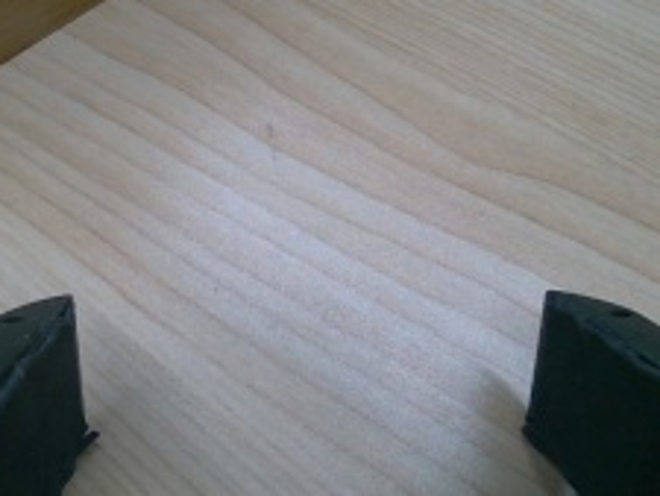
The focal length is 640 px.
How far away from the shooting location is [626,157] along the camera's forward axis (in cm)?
14.0

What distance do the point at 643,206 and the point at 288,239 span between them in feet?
0.23

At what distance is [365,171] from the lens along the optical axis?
0.13 meters

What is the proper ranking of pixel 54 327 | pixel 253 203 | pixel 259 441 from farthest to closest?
pixel 253 203
pixel 259 441
pixel 54 327

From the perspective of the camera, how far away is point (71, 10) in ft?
0.48

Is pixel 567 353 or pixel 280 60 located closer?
pixel 567 353

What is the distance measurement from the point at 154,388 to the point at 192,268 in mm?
24

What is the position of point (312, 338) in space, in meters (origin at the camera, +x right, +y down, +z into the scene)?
(-0.003, 0.016, 0.109)

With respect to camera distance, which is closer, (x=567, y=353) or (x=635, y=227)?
(x=567, y=353)

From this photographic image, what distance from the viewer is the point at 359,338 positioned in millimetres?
110

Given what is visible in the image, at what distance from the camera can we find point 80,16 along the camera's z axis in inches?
5.88

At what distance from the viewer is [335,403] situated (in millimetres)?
104

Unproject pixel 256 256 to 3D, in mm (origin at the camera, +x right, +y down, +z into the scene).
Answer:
(-14, 2, 117)

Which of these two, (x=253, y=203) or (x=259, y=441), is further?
(x=253, y=203)

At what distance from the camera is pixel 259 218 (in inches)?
4.81

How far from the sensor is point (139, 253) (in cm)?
11.5

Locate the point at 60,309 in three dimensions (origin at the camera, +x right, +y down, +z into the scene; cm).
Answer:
(-3.5, 0.8, 7.8)

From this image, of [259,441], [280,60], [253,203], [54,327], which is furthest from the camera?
[280,60]

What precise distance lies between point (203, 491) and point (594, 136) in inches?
4.21

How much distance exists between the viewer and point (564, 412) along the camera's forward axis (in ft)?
0.28

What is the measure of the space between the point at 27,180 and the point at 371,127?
0.233ft

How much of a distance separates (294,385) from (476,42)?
9.6 centimetres
